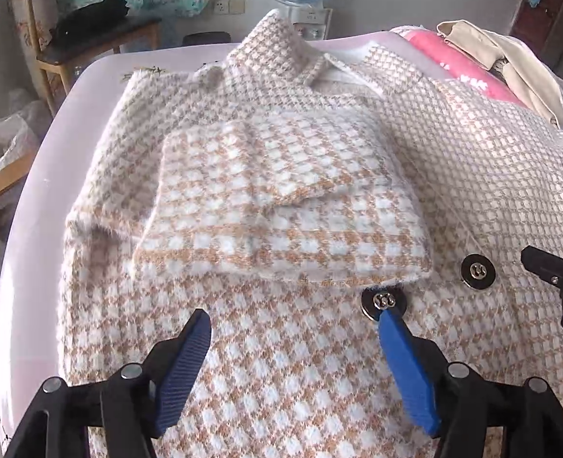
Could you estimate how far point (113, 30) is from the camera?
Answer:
About 27.1 in from the camera.
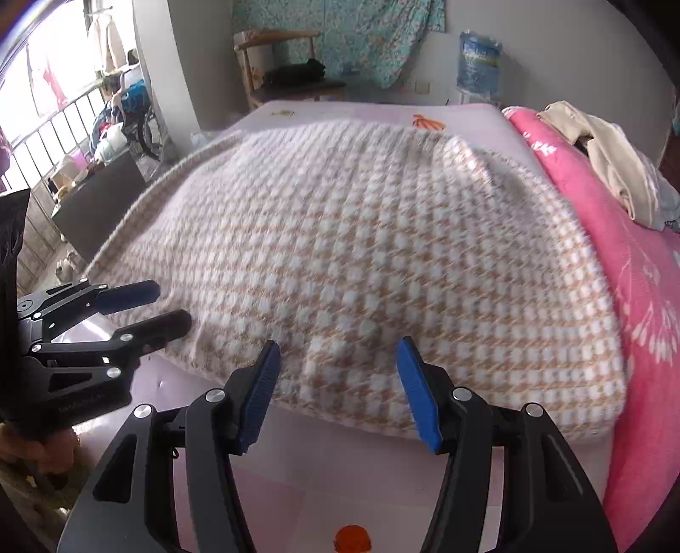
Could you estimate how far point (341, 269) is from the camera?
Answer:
About 5.5 in from the camera.
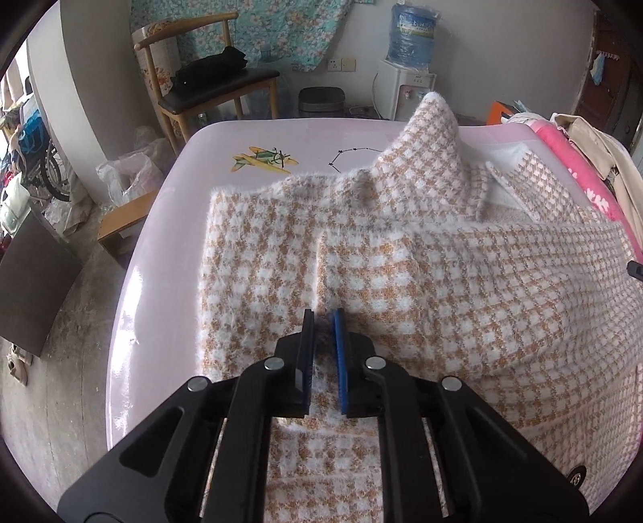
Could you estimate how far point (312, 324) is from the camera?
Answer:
About 4.2 in from the camera.
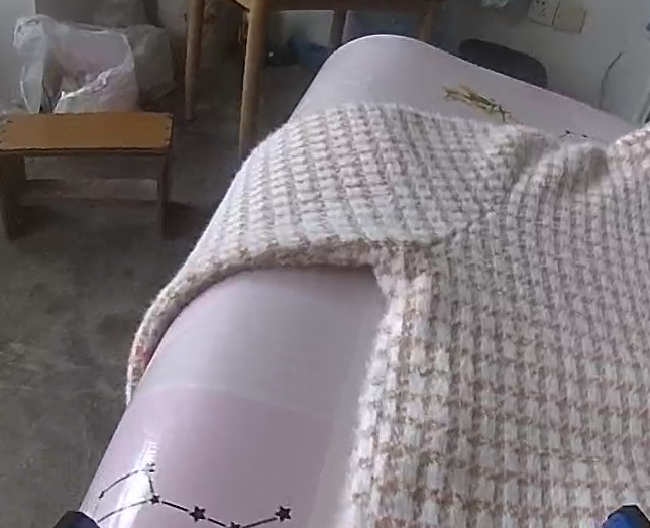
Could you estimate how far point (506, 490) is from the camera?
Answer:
About 7.9 in from the camera.
